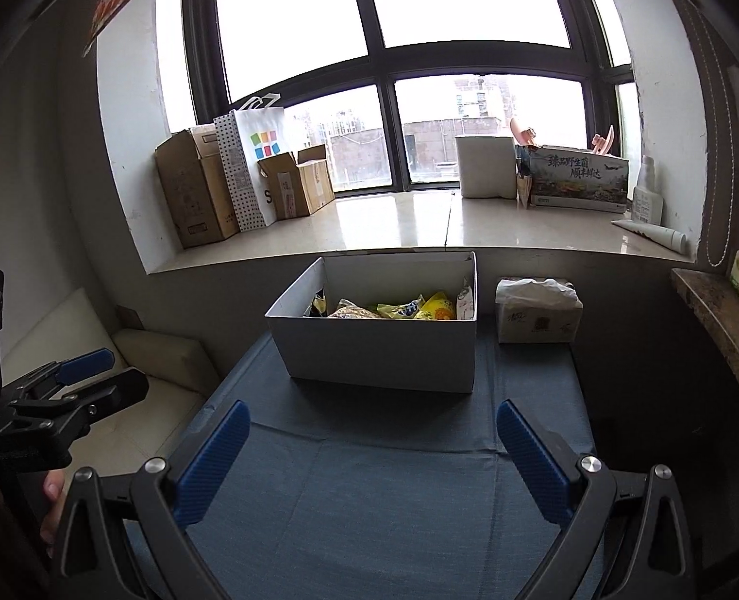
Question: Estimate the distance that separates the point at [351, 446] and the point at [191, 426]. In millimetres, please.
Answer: 274 mm

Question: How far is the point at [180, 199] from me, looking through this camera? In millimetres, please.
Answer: 818 mm

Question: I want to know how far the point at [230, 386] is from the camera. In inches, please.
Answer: 18.3 in

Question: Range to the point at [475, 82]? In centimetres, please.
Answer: 74.6 cm

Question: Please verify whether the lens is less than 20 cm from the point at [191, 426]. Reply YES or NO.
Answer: NO

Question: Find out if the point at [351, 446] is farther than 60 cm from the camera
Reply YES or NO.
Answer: NO

